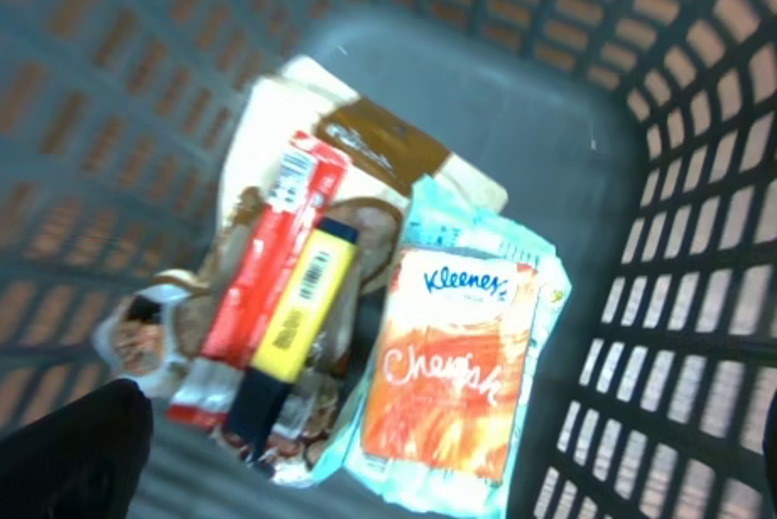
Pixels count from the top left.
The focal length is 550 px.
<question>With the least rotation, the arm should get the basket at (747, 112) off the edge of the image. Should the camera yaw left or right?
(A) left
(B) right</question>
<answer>A</answer>
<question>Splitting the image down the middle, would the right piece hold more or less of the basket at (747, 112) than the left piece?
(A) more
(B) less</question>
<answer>A</answer>
